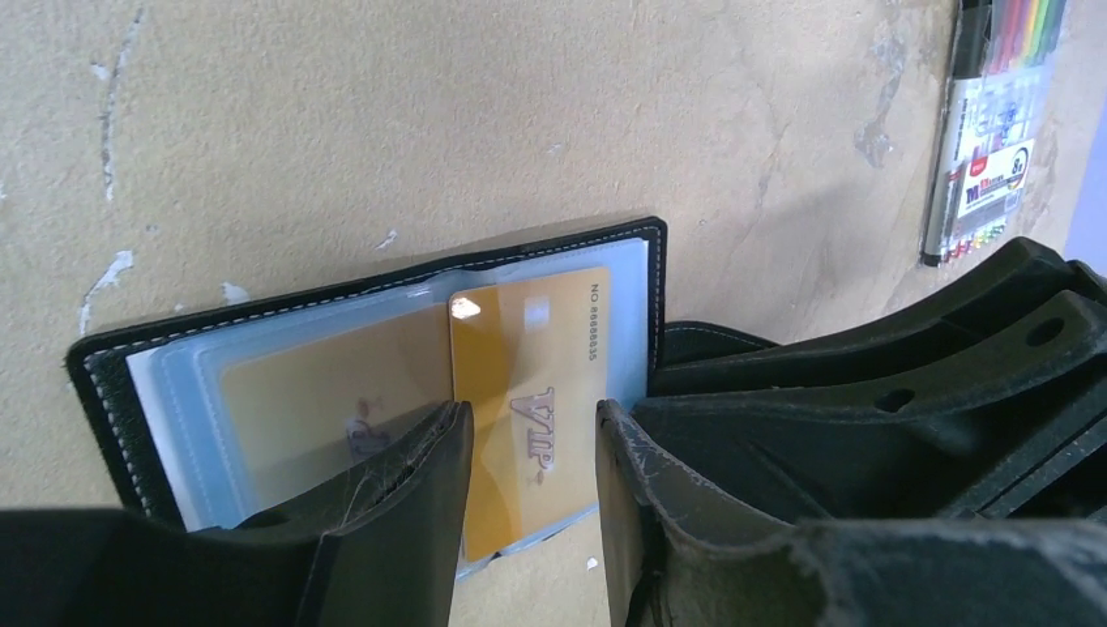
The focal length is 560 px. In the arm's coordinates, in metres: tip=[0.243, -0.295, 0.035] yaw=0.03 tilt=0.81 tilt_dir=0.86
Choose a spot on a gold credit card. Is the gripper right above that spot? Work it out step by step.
Gold credit card: at (528, 325)
Spot straight below the gripper: (502, 394)
Offset right in the picture ≈ 0.009 m
Offset up in the picture ≈ 0.019 m
Picture right, in the arm's axes = (cos(yaw), sin(yaw)) = (cos(0.03), sin(0.03)) = (1.000, 0.030)
Picture up, in the arm's axes = (-sin(yaw), cos(yaw)) = (-0.030, 1.000)
Move = offset right × picture right + offset up × picture up = 0.009 × (1.000, 0.030) + 0.019 × (-0.030, 1.000) = (0.008, 0.019) m
Goal = tip + move = (0.243, -0.295) + (0.008, 0.019) = (0.251, -0.276) m
Distance to move = √(0.008² + 0.019²) = 0.021 m
Lined up (within 0.02 m)? 0.021 ≥ 0.02, so no
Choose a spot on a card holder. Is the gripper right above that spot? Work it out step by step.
Card holder: at (98, 355)
Spot straight below the gripper: (502, 394)
Offset right in the picture ≈ -0.087 m
Offset up in the picture ≈ 0.027 m
Picture right, in the arm's axes = (cos(yaw), sin(yaw)) = (cos(0.03), sin(0.03)) = (1.000, 0.030)
Picture up, in the arm's axes = (-sin(yaw), cos(yaw)) = (-0.030, 1.000)
Move = offset right × picture right + offset up × picture up = -0.087 × (1.000, 0.030) + 0.027 × (-0.030, 1.000) = (-0.088, 0.024) m
Goal = tip + move = (0.243, -0.295) + (-0.088, 0.024) = (0.155, -0.271) m
Distance to move = √((-0.088)² + 0.024²) = 0.091 m
Lined up (within 0.02 m)? 0.091 ≥ 0.02, so no
